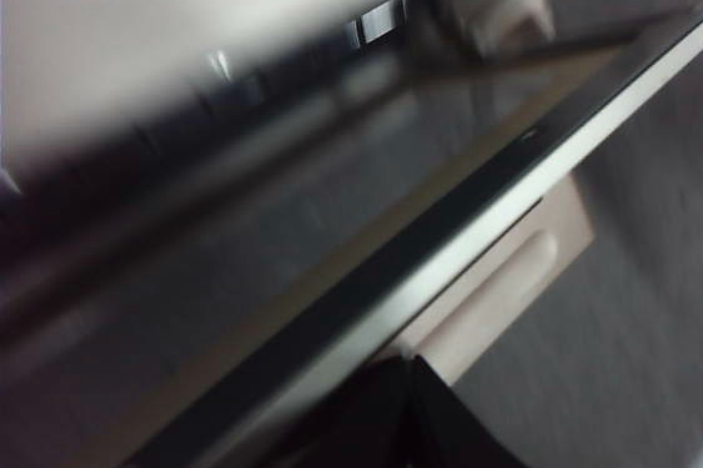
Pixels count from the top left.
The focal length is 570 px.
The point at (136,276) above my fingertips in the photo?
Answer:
Yes.
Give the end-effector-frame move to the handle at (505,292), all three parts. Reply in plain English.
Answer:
2.5 centimeters to the right, 0.3 centimeters up and 3.2 centimeters forward, relative to the hand.
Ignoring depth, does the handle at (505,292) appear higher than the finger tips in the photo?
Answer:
Yes.
